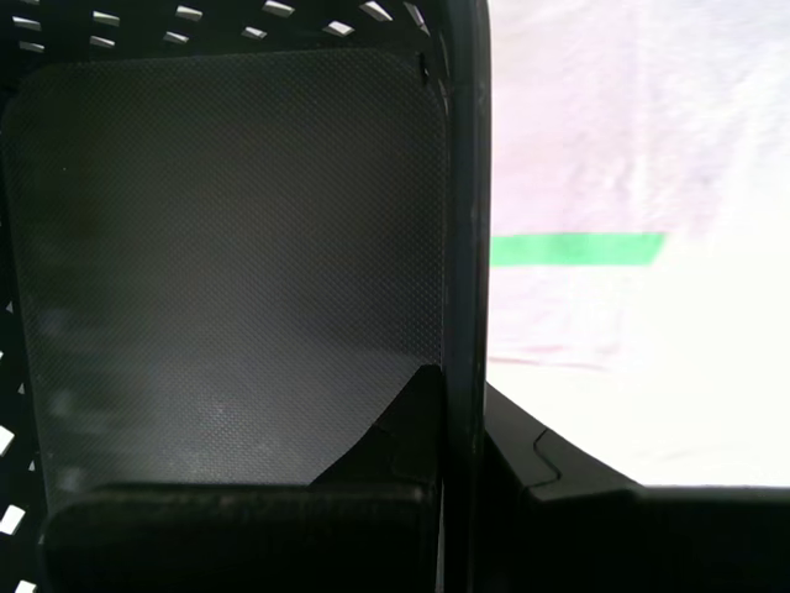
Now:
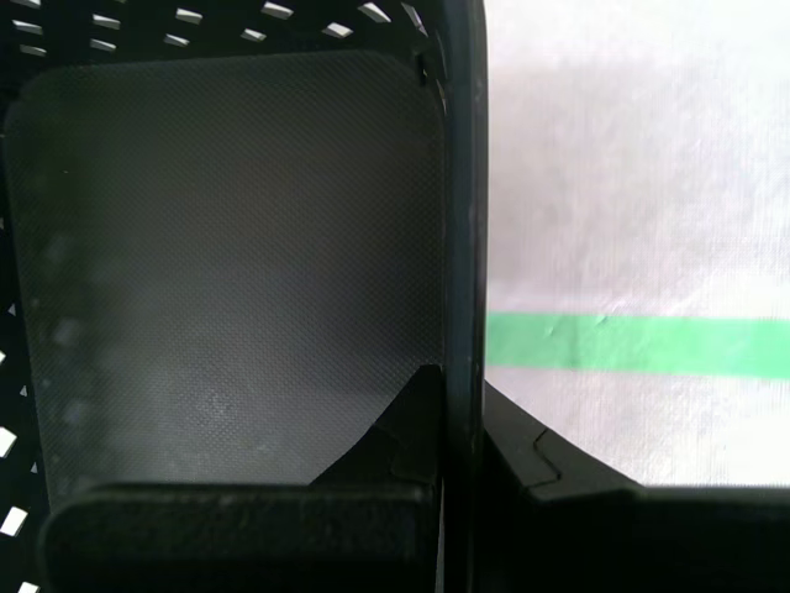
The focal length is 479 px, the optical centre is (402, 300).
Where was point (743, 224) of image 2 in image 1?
[546, 181]
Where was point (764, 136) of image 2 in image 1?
[555, 132]
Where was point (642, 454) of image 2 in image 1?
[498, 309]
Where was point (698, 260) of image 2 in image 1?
[523, 201]
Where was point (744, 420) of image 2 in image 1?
[549, 288]
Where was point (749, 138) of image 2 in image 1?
[548, 133]
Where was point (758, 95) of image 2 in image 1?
[552, 109]
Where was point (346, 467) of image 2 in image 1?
on the gripper
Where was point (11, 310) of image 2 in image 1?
moved
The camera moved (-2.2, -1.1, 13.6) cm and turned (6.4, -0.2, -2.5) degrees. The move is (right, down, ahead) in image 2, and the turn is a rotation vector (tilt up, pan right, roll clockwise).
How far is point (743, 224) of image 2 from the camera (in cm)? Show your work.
Match in image 1: (546, 181)
Lens distortion: small
Corrected for the turn = (546, 181) rotated by (-6.4, 0.2, 2.5) degrees = (549, 243)
Shift in x = 549 − 743 = -194 px
Pixels from centre = 549 − 402 = 147 px
Depth = (focal length × move right − pixels from centre × move ahead) ÷ shift = (479 × (-2.2) − 147 × 13.6) ÷ (-194) = (-1053.8 − 1999.2) ÷ (-194) = -3053 ÷ (-194) = 15.7 cm
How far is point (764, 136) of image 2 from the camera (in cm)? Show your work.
Match in image 1: (555, 132)
Lens distortion: small
Corrected for the turn = (555, 132) rotated by (-6.4, 0.2, 2.5) degrees = (558, 196)
Shift in x = 558 − 764 = -206 px
Pixels from centre = 558 − 402 = 156 px
Depth = (focal length × move right − pixels from centre × move ahead) ÷ shift = (479 × (-2.2) − 156 × 13.6) ÷ (-206) = (-1053.8 − 2121.6) ÷ (-206) = -3175.4 ÷ (-206) = 15.4 cm
